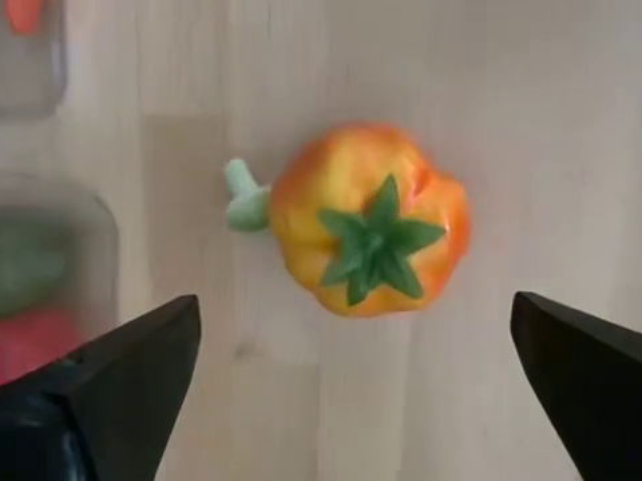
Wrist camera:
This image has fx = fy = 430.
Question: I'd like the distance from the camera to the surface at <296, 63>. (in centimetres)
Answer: about 20.8 cm

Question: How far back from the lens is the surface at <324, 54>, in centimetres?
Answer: about 20.6 cm

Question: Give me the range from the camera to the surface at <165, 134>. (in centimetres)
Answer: about 22.2 cm

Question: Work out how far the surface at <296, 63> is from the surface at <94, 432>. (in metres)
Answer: about 0.183 m

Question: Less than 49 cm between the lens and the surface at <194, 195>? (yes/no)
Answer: yes

